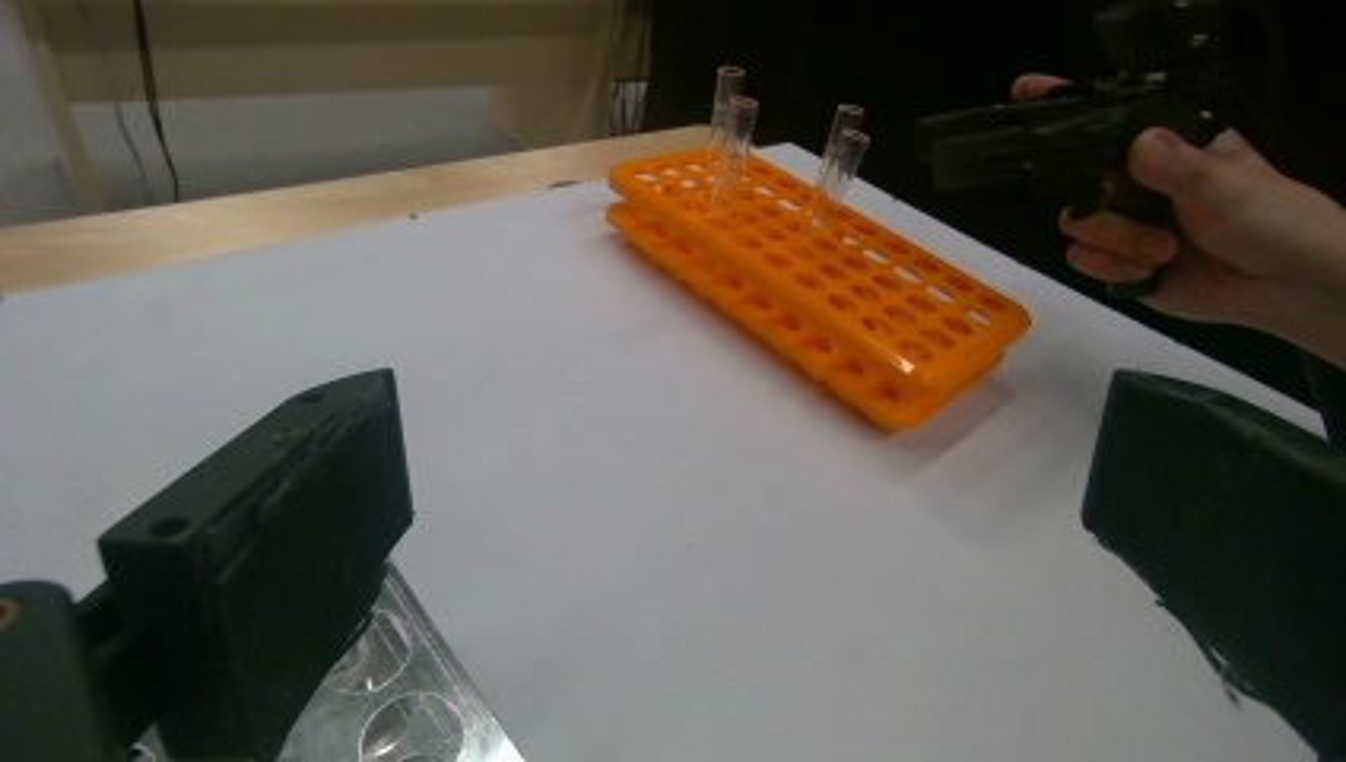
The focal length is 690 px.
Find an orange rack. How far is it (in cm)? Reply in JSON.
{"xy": [861, 309], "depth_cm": 35.2}
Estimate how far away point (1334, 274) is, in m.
0.312
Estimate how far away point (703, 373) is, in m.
0.364
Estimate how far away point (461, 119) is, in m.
2.217
